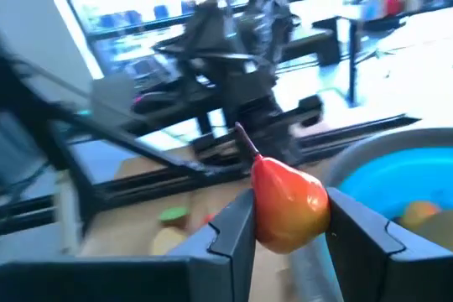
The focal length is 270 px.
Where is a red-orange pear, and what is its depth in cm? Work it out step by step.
Location: (290, 193)
Edge pixels: (253, 189), (315, 178)
Apparent size = √((315 − 253)² + (189 − 178)²) = 63 px
True size ≈ 2.3 cm
Depth = focal length × true size / apparent size = 270 × 2.3 / 63 = 9.9 cm
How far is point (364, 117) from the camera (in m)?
0.680
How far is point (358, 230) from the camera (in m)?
0.072
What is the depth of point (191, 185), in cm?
54.8
